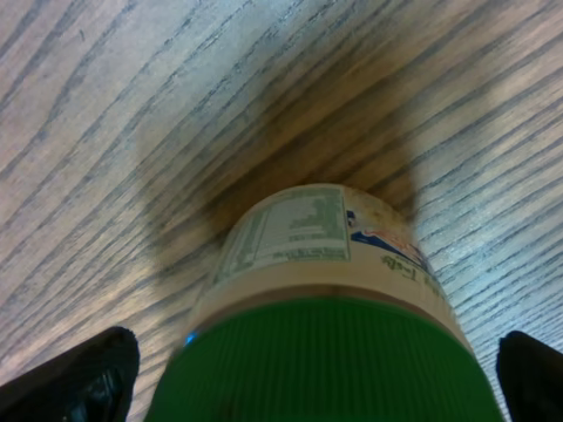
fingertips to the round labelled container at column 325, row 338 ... 3 cm
